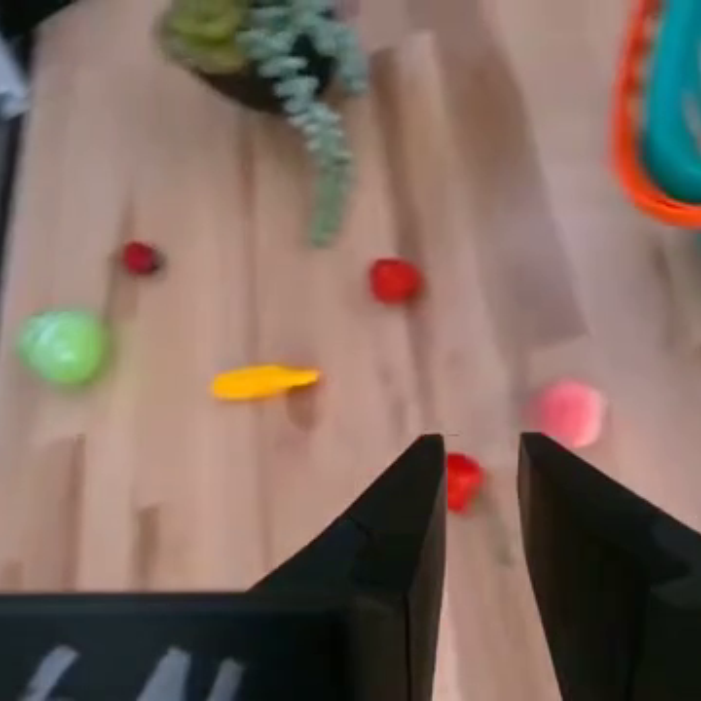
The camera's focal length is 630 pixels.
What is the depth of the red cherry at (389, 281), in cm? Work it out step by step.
Physical span ≈ 2.6 cm
Opposite edges: (370, 281), (421, 281)
Span in the image = 421 − 370 = 51 px
Depth = focal length × physical span / span in the image = 630 × 2.6 / 51 = 32.1 cm
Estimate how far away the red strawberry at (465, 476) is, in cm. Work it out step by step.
Physical span ≈ 2.5 cm
Opposite edges: (465, 456), (465, 511)
Span in the image = 511 − 456 = 55 px
Depth = focal length × physical span / span in the image = 630 × 2.5 / 55 = 28.6 cm
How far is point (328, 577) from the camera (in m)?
0.06
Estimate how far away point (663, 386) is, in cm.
27.3
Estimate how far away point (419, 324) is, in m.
0.33
